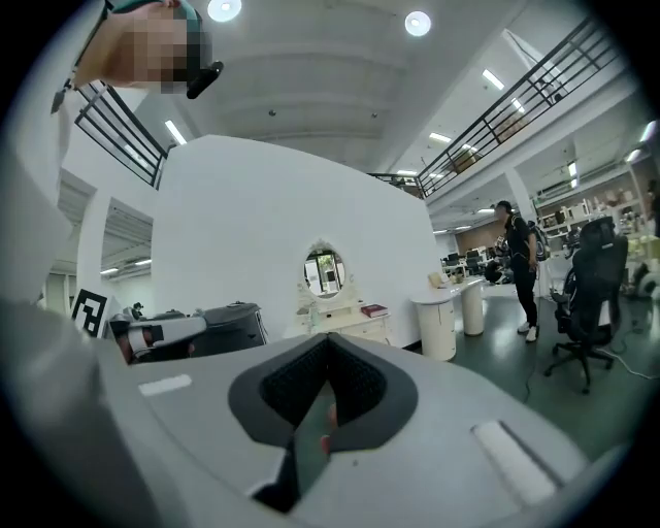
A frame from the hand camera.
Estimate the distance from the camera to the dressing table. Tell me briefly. Estimated at 1.31 m.
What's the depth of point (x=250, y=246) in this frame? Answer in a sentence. I'd say 1.61 m.
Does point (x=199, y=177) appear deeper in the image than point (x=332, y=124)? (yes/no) No.
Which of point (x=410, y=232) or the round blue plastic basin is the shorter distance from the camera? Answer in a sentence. I can't see the round blue plastic basin here.
